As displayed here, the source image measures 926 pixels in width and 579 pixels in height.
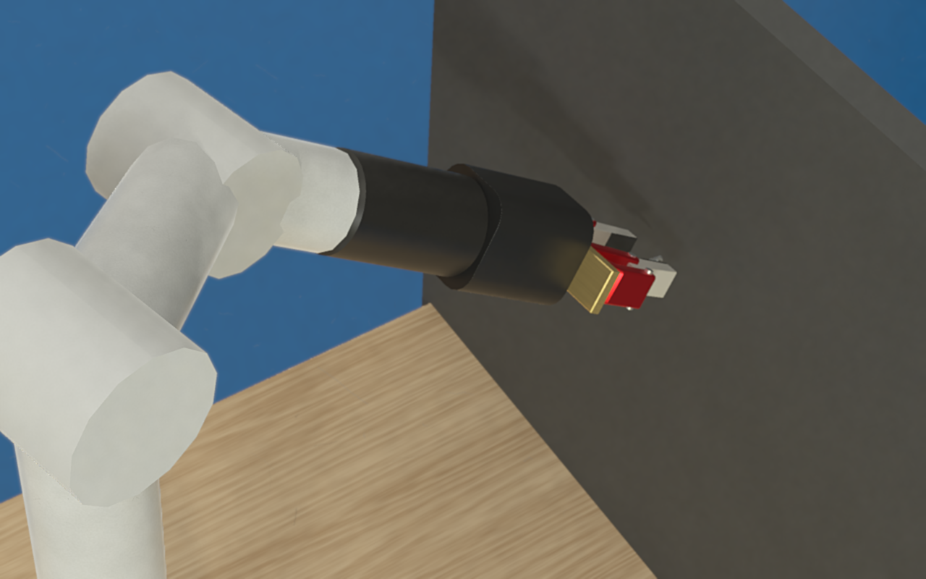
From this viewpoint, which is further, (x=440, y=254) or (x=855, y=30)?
(x=855, y=30)

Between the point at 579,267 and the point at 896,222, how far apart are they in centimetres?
15.8

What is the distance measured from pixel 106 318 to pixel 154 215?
94mm

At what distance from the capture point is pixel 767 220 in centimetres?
87.7

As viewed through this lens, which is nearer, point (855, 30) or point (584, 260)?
point (584, 260)

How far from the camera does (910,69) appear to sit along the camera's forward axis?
2.92 meters

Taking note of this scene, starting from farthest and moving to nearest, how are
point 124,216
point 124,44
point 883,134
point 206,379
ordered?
point 124,44 > point 883,134 > point 124,216 > point 206,379

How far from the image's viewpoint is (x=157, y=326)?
0.56m

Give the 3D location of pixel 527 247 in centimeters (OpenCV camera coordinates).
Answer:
(3.1, -2.0, 83.5)

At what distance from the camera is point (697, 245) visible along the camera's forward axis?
94.5 cm

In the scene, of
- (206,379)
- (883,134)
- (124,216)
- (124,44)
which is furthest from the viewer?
(124,44)

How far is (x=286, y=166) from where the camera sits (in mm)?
728

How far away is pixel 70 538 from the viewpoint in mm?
609

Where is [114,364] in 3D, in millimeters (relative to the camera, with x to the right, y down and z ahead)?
(-108, 23, 543)

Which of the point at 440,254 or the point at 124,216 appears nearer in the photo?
the point at 124,216

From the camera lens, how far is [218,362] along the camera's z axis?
2453 mm

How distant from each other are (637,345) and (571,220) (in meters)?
0.22

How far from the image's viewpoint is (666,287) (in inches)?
35.91

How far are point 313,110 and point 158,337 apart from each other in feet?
7.42

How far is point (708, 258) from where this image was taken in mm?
940

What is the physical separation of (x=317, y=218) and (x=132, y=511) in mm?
192

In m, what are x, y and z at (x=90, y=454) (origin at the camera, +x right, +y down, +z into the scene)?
(-0.117, 0.052, 0.548)

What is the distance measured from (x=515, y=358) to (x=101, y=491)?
26.21 inches
